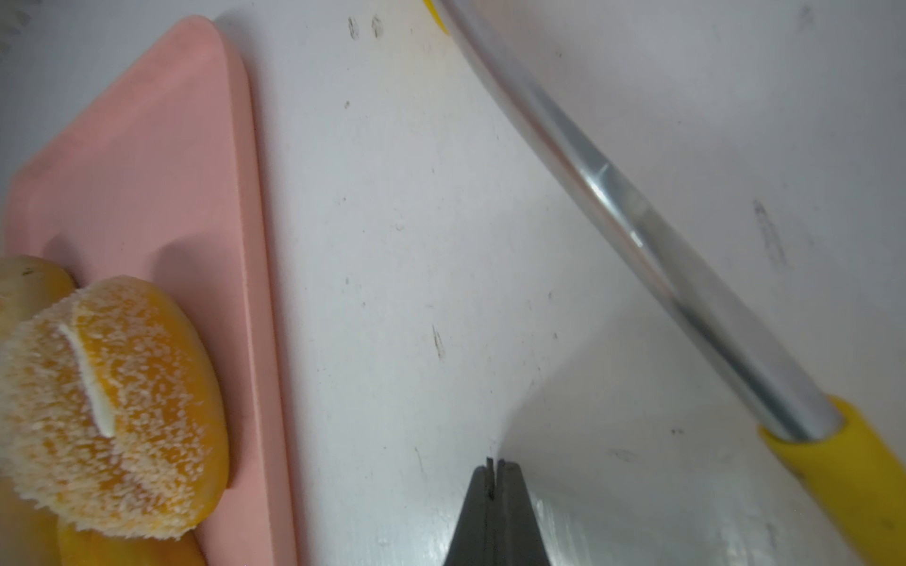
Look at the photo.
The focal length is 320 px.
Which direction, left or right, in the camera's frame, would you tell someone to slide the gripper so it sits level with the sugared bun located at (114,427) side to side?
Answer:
Left
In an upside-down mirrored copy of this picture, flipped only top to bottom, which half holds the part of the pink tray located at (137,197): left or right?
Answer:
Left
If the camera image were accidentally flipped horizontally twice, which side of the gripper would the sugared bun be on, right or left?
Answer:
Left
